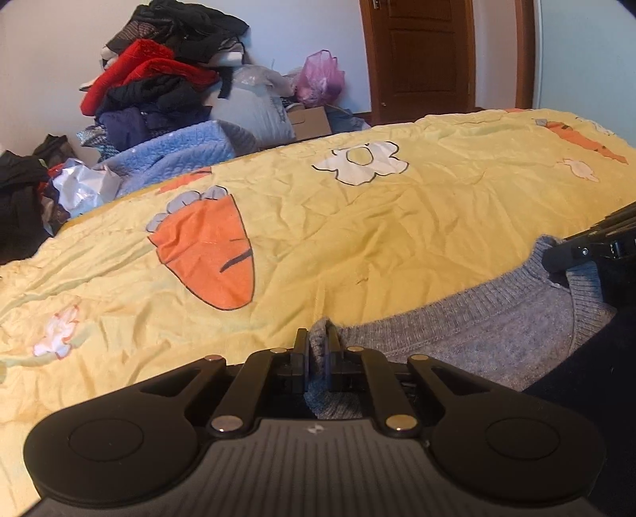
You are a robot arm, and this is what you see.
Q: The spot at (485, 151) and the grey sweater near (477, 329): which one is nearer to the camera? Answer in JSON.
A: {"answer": "grey sweater near (477, 329)"}
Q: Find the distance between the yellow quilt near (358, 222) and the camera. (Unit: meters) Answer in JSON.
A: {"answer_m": 0.226}
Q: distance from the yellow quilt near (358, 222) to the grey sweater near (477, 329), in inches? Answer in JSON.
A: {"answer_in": 4.8}
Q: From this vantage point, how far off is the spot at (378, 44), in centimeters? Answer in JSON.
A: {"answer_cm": 156.0}
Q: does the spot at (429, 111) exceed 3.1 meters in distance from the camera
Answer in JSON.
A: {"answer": false}
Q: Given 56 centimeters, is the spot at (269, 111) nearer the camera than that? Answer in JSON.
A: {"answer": false}
